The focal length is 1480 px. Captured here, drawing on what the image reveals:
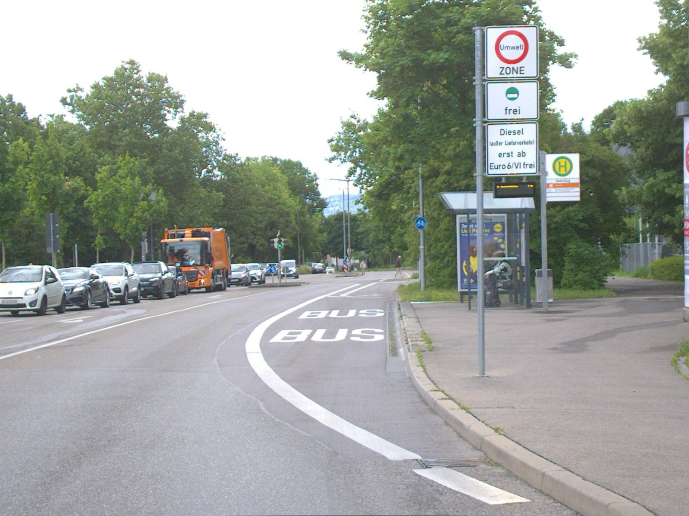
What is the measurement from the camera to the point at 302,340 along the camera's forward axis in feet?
84.2

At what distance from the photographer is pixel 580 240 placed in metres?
46.1

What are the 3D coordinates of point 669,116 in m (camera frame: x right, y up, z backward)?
(9.79, 4.24, -44.37)

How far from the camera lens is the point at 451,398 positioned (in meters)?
14.2

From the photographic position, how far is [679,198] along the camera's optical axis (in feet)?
148

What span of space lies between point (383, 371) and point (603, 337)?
16.2 feet

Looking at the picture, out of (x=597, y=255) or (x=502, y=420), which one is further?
(x=597, y=255)

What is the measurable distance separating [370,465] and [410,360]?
1079cm

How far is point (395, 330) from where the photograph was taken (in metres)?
28.1

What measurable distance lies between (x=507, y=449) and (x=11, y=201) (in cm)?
5078

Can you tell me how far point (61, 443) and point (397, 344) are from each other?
42.4 feet

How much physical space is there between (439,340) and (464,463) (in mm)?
11879

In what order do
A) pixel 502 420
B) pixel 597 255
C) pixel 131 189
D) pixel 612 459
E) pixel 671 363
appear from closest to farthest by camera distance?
pixel 612 459, pixel 502 420, pixel 671 363, pixel 597 255, pixel 131 189

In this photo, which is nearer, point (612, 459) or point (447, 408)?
point (612, 459)

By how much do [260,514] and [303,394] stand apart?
728 cm

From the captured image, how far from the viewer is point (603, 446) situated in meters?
10.7

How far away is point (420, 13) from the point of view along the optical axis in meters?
40.6

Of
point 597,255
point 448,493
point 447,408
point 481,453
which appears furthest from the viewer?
point 597,255

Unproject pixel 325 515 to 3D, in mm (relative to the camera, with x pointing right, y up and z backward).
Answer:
(-109, -1501, -8657)

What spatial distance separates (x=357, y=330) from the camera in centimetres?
2812

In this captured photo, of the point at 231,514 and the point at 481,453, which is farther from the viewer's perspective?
the point at 481,453

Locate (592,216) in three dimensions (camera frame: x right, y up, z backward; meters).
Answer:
(7.75, 1.28, -46.04)

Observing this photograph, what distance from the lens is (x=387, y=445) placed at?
11606 mm
